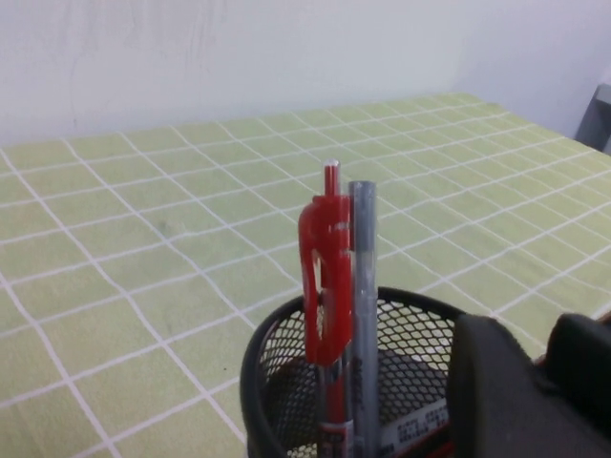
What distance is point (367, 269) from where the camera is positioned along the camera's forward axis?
0.572 feet

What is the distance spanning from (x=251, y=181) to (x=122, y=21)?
164 millimetres

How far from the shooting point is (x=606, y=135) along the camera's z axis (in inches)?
47.82

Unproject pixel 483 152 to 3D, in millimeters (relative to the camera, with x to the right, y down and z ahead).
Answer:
(194, -90, 613)

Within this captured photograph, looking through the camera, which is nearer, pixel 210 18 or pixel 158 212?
pixel 158 212

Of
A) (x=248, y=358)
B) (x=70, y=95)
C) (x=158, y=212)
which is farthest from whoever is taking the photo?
(x=70, y=95)

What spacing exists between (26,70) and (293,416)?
375 millimetres

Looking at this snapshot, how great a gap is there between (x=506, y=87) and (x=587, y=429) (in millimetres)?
870

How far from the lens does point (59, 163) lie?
17.36 inches

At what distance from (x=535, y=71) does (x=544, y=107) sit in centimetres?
10.5

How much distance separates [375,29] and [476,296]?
380mm

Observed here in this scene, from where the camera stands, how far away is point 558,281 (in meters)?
0.416

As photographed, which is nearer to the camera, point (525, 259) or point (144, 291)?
point (144, 291)

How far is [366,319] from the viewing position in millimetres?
175

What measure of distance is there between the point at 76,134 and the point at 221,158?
12.3cm

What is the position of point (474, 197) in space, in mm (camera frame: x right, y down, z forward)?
(156, -36, 515)

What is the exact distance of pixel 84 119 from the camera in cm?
49.1

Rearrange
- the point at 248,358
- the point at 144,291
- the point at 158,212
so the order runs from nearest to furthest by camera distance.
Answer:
the point at 248,358
the point at 144,291
the point at 158,212

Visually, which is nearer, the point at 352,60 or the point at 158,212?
the point at 158,212

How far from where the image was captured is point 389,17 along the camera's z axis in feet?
2.138

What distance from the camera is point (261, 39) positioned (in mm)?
559

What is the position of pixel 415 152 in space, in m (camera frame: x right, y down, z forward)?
(0.117, -0.086, 0.583)

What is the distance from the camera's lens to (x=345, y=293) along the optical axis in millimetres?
172
